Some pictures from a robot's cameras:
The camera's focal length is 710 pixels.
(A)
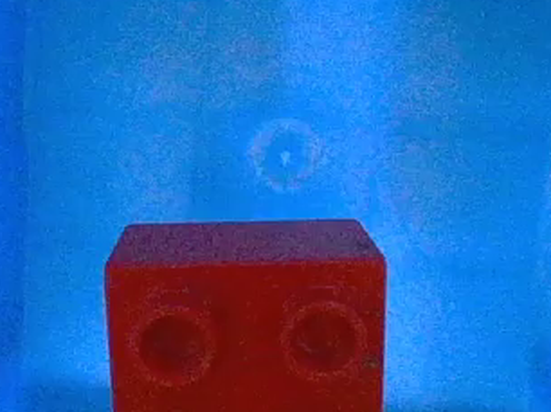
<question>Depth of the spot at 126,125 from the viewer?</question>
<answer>17 centimeters</answer>
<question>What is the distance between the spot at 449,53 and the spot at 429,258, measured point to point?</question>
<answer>5 centimeters</answer>
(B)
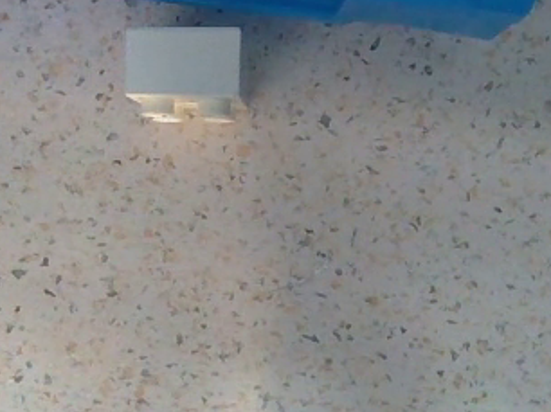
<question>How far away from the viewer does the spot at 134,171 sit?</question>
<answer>22 centimeters</answer>
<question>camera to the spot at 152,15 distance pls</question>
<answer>22 centimeters</answer>
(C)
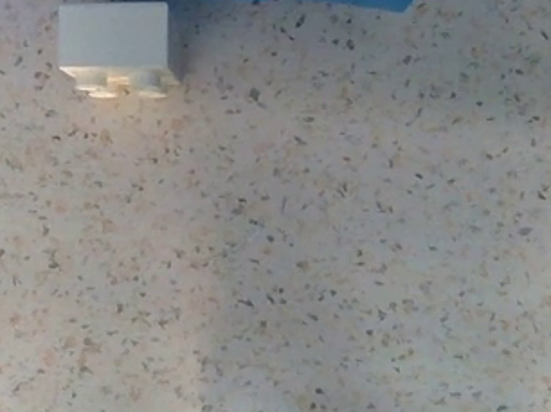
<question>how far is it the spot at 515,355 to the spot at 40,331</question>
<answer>16 centimeters</answer>
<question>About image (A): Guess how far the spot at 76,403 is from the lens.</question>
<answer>17 centimeters</answer>
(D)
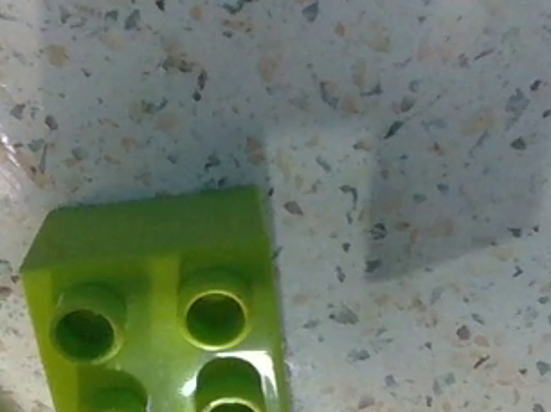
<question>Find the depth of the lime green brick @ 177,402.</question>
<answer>10 centimeters</answer>
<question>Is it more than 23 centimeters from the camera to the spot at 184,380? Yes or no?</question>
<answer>no</answer>
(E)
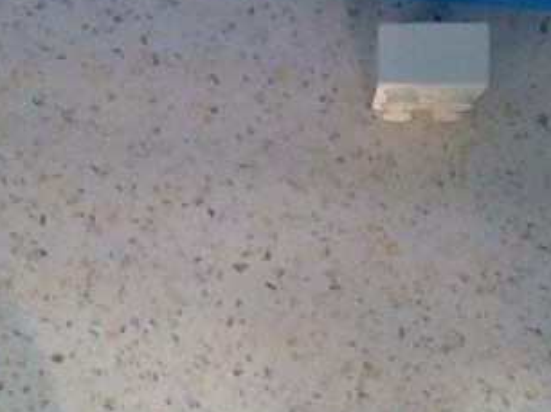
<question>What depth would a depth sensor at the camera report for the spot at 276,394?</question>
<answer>23 centimeters</answer>
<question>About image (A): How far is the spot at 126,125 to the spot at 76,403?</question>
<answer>7 centimeters</answer>
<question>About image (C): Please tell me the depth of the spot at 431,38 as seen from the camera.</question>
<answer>23 centimeters</answer>
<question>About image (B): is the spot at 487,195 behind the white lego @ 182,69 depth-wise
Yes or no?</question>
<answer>yes</answer>
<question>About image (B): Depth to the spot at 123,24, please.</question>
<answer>22 centimeters</answer>
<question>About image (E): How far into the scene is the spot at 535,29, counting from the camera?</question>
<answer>24 centimeters</answer>
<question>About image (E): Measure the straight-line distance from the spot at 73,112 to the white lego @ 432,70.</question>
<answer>12 centimeters</answer>
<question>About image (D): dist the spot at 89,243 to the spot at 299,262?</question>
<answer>3 centimeters</answer>
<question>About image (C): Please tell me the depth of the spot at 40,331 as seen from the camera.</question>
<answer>23 centimeters</answer>
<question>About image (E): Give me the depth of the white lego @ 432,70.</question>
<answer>21 centimeters</answer>
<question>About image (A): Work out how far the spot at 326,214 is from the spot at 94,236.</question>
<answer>6 centimeters</answer>
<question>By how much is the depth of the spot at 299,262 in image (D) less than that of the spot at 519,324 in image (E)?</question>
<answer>12 centimeters</answer>
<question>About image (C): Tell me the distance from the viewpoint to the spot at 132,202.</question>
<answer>23 centimeters</answer>
